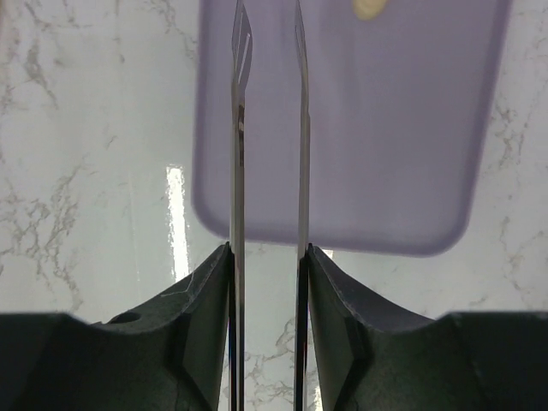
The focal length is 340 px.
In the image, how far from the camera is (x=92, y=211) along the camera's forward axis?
0.286 meters

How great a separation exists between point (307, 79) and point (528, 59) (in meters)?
0.168

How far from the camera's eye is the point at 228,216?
0.918 ft

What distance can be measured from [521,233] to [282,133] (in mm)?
215

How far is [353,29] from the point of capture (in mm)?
249

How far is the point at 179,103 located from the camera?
26.7cm

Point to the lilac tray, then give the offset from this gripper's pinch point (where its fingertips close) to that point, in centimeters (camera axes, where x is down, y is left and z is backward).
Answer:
(385,128), offset (-8.1, -9.1, -11.3)

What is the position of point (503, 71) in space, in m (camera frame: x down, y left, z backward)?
(-0.103, -0.177, -0.252)

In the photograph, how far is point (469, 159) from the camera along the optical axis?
0.863 feet

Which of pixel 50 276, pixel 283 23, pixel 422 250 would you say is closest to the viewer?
pixel 283 23

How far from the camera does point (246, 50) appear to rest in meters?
0.255

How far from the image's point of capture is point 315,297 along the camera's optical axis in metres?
0.116

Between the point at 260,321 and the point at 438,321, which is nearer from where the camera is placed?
the point at 438,321

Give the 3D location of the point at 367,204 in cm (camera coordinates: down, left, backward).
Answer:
(-0.2, -7.8, -27.3)

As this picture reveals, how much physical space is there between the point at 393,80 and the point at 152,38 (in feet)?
0.621

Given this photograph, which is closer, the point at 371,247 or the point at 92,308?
the point at 371,247

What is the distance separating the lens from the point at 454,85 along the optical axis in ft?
0.832

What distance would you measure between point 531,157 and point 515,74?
2.58 inches
